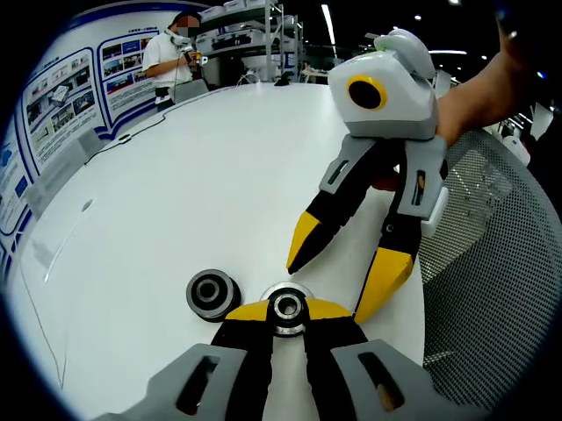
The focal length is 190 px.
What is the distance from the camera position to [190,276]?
15.6 centimetres

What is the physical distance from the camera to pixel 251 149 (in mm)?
326

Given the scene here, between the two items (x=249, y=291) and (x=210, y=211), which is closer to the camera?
(x=249, y=291)

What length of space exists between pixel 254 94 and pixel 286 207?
0.87 m

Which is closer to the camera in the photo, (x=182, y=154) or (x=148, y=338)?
(x=148, y=338)

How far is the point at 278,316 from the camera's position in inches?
4.62

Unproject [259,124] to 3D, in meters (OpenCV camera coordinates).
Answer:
(-0.064, -0.233, 0.432)

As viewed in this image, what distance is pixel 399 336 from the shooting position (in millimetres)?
110

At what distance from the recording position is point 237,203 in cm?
22.4

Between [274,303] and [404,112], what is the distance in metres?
0.16

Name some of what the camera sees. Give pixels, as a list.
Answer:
- person [172,52]

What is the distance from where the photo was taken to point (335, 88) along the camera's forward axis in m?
0.10

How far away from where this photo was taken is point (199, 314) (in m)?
0.12

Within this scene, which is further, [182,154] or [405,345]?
[182,154]

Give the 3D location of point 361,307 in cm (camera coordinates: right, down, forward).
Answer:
(4.5, 5.4, 9.4)

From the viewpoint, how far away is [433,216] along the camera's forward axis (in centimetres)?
8.3

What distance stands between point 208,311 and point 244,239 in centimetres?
8.6

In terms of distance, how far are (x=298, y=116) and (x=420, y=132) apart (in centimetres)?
45.4
